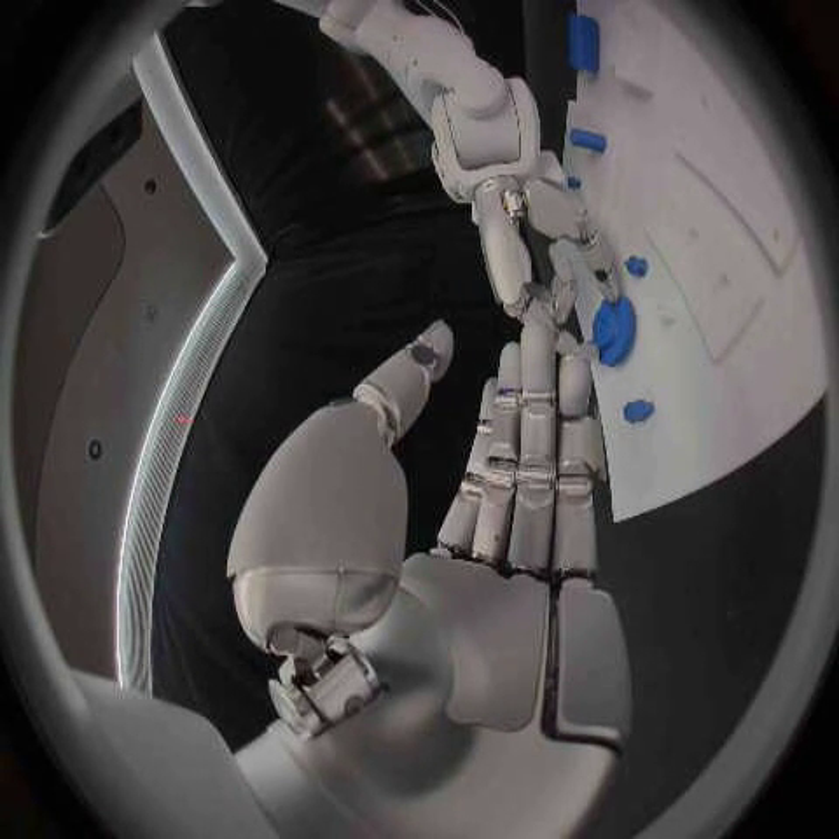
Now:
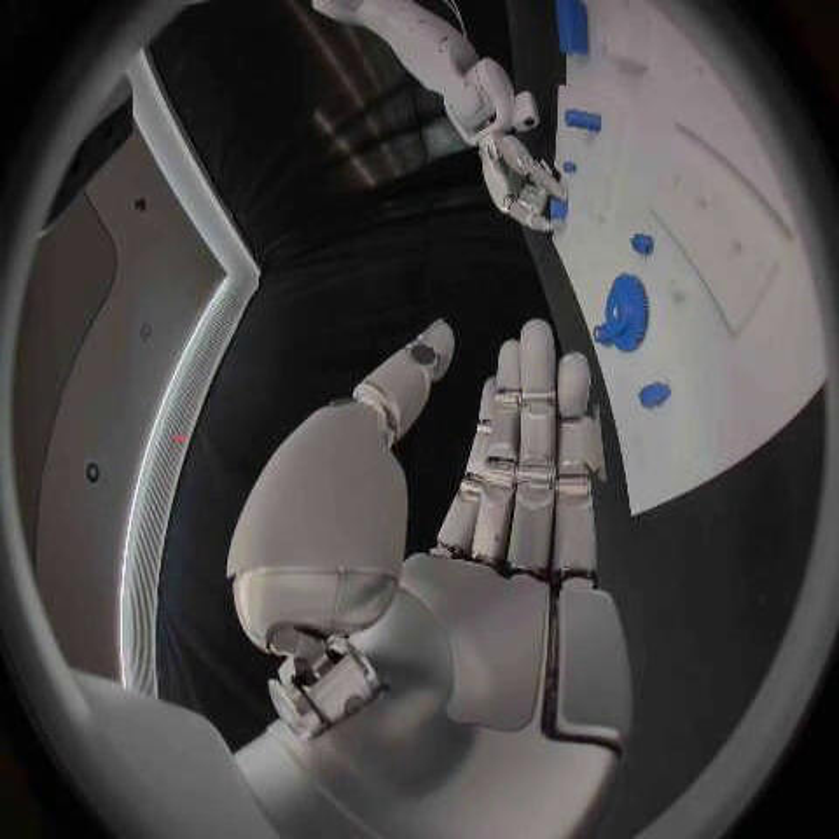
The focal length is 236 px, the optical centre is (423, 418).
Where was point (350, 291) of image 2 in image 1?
[356, 283]
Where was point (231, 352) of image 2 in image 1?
[236, 336]
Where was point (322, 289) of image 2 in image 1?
[328, 280]
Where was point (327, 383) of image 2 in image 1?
[329, 374]
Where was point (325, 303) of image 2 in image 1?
[331, 294]
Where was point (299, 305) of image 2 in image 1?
[305, 294]
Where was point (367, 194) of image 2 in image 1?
[378, 188]
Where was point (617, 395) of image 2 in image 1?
[604, 408]
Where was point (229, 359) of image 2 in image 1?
[234, 343]
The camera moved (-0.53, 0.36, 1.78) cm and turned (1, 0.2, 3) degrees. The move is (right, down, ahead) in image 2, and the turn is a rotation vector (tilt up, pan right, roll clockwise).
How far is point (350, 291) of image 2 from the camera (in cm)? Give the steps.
Same point in image 1: (356, 283)
Lens distortion: too large to triangulate
Estimated depth ≈ 106.9 cm
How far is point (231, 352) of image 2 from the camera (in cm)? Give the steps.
Same point in image 1: (236, 336)
Lens distortion: too large to triangulate
Estimated depth ≈ 122.0 cm
